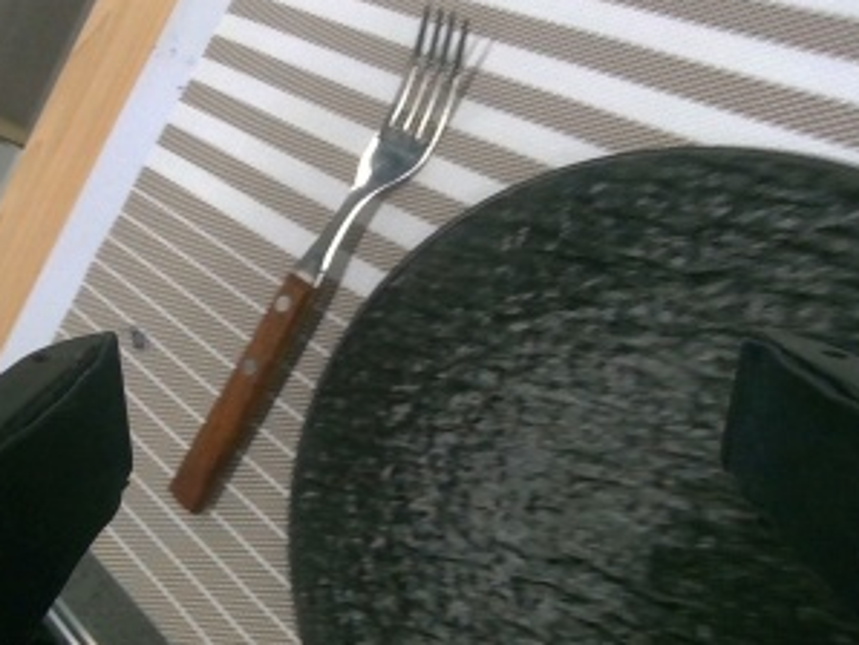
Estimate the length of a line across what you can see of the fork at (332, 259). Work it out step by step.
True size ≈ 20.7 cm
Endpoints: (197, 511), (460, 21)
Apparent size = √((460 - 197)² + (511 - 21)²) = 556 px
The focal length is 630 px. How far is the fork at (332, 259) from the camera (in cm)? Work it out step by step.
Depth = focal length × true size / apparent size = 630 × 20.7 / 556 = 23.5 cm
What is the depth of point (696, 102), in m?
0.185
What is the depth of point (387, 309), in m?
0.195
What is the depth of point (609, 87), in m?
0.197
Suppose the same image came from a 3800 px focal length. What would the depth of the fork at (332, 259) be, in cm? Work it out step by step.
Depth = focal length × true size / apparent size = 3800 × 20.7 / 556 = 141.5 cm
